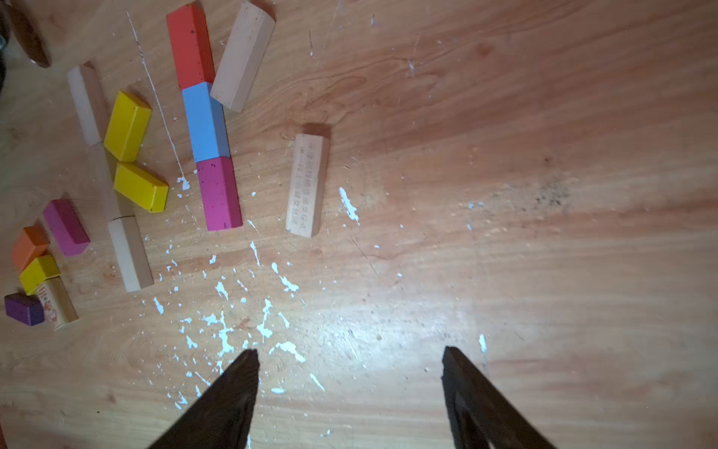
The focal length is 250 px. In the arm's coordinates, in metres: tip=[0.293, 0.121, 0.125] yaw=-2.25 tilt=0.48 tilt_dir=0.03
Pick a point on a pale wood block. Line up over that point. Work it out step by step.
Pale wood block: at (243, 56)
Going straight down, the gripper lands at: (397, 272)
Gap right in the picture ~ -0.125 m
Gap up in the picture ~ 0.160 m
Picture right, in the arm's axes = (cos(yaw), sin(yaw)) = (cos(-2.25), sin(-2.25)) = (-0.628, -0.778)
Picture up, in the arm's axes = (-sin(yaw), cos(yaw)) = (0.778, -0.628)
Move = gap right * picture right + gap up * picture up = -0.125 * (-0.628, -0.778) + 0.160 * (0.778, -0.628) = (0.203, -0.003) m
Target = tip + move = (0.293, 0.121) + (0.203, -0.003) = (0.496, 0.118) m
Distance to move = sqrt(0.203**2 + (-0.003)**2) = 0.203 m
Lined up before the move (within 0.02 m)? 0.203 >= 0.02, so no
